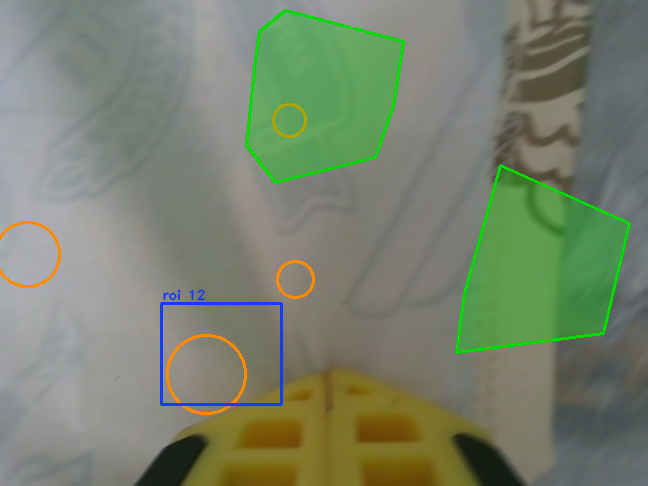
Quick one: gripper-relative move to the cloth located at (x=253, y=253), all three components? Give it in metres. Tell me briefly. Approximately 0.017 meters left, 0.031 meters up and 0.011 meters forward.
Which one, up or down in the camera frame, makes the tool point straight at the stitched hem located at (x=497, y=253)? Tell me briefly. Head up to aim at the stitched hem located at (x=497, y=253).
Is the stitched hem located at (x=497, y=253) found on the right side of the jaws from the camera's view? Yes.
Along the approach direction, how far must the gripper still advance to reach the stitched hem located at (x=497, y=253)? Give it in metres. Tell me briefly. Roughly 0.007 meters.
